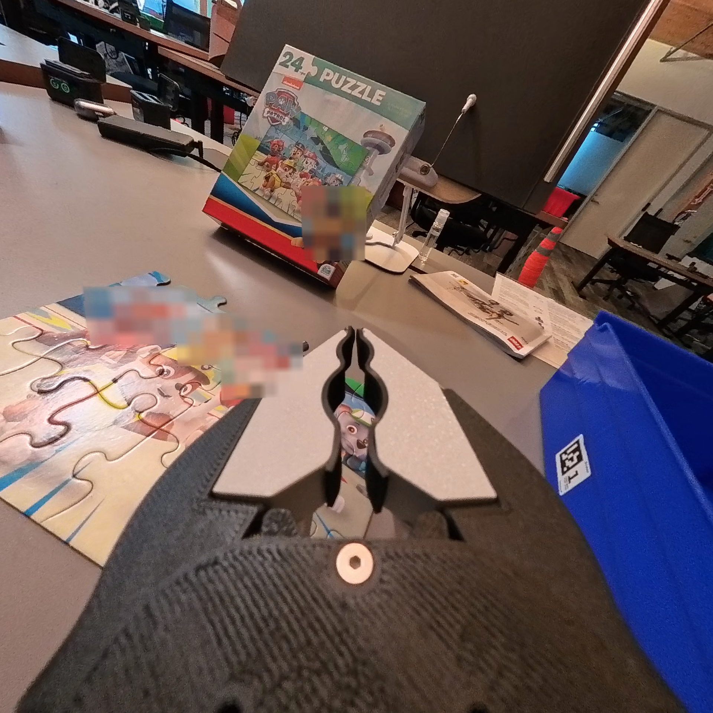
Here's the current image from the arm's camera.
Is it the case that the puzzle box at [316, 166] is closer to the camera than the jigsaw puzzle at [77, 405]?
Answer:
no
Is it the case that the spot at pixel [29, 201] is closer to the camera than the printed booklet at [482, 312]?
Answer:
yes
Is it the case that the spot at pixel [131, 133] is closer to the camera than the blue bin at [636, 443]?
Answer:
no
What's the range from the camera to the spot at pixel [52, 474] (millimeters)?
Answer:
about 142 mm
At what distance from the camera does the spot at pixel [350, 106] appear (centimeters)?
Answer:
about 32.7 cm
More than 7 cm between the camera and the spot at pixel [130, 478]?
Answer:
yes
